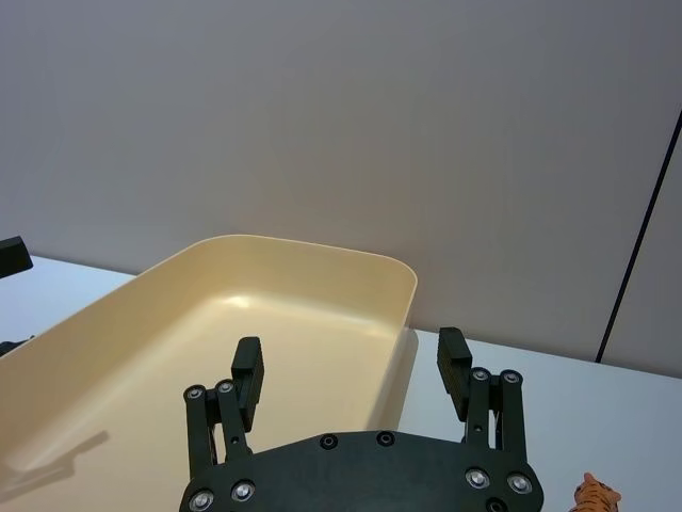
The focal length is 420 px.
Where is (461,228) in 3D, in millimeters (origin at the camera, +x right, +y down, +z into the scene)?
(116, -26, 410)

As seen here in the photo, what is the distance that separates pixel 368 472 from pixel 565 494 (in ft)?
0.88

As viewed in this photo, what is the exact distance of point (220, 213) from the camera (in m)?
0.48

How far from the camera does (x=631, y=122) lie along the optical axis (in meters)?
0.33

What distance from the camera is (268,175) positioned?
0.44 meters

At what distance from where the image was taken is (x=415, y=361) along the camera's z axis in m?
0.41

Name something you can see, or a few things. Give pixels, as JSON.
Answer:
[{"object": "orange striped toy tiger", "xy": [597, 497]}]

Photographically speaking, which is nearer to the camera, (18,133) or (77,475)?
(77,475)

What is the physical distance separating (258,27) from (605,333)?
44.5 cm

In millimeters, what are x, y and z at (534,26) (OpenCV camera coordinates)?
(147, -177, 319)

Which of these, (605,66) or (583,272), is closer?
(605,66)

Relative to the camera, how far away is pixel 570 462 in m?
0.32

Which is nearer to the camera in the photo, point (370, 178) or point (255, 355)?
point (255, 355)

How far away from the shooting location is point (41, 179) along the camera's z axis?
523 mm

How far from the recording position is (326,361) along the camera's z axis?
1.339ft

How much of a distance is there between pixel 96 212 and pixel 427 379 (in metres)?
0.45

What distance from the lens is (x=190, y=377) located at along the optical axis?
38.0 cm

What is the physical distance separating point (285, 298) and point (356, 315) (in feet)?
0.28
